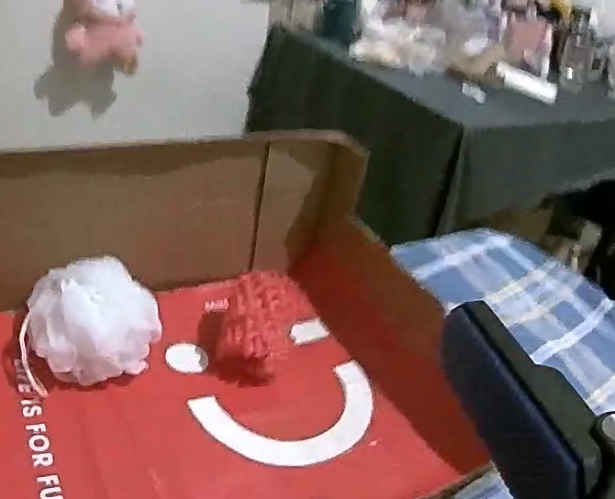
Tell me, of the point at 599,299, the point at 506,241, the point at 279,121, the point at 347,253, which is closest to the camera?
the point at 347,253

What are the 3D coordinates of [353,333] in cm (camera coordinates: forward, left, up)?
(46.3, -3.9, -6.9)

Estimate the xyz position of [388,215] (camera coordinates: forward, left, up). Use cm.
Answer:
(108.2, -15.6, 6.3)

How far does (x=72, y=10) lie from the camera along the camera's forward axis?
1.06 meters

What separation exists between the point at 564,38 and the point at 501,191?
2.163 ft

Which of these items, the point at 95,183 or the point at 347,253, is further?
the point at 347,253

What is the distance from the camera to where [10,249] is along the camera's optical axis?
1.219 ft

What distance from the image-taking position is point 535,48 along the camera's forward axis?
147.5cm

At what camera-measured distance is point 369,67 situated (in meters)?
1.10

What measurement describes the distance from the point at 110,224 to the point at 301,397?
190 mm

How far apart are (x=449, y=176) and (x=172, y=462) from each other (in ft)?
2.37

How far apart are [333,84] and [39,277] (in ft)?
2.90

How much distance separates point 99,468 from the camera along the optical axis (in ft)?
1.02

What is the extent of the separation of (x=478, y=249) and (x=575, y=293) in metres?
0.12

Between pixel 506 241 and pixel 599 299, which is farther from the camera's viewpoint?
pixel 506 241

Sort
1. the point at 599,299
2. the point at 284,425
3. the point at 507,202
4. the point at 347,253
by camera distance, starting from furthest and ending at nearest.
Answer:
the point at 507,202 → the point at 599,299 → the point at 347,253 → the point at 284,425

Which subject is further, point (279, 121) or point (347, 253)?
point (279, 121)

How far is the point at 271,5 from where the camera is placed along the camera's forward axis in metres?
1.32

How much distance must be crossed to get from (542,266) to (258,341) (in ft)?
1.19

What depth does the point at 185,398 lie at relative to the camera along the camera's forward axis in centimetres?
37.6

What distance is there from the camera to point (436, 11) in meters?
1.25

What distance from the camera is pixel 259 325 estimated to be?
396mm

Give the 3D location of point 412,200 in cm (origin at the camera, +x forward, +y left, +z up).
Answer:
(101.7, -19.1, 8.4)
